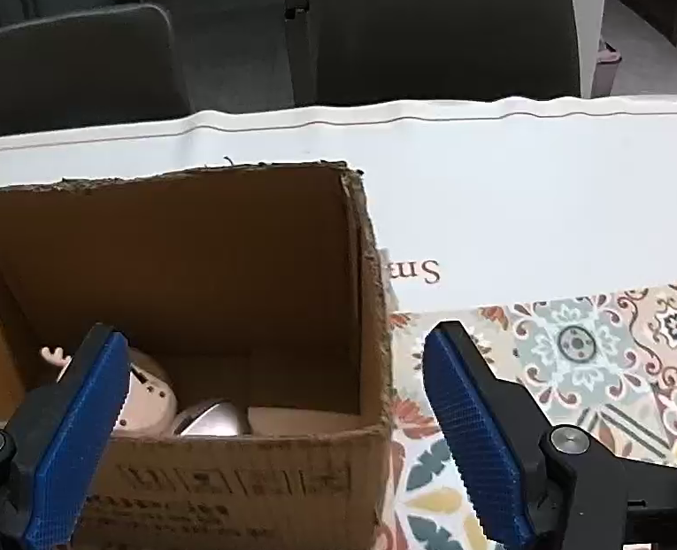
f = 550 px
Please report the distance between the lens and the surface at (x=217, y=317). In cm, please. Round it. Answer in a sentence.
The estimated depth of the surface at (x=217, y=317) from the camera is 33 cm.
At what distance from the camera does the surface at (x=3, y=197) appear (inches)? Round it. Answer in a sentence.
The surface at (x=3, y=197) has a depth from the camera of 10 in.
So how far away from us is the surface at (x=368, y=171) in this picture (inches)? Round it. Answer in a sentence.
Along the camera's viewing axis, the surface at (x=368, y=171) is 20 in out.
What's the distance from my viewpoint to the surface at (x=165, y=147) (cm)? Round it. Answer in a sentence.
From where the picture was taken, the surface at (x=165, y=147) is about 55 cm away.
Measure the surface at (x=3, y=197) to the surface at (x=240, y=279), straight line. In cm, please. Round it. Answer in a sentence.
A straight line from the surface at (x=3, y=197) to the surface at (x=240, y=279) would be 14 cm long.
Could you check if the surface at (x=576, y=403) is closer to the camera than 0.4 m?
yes
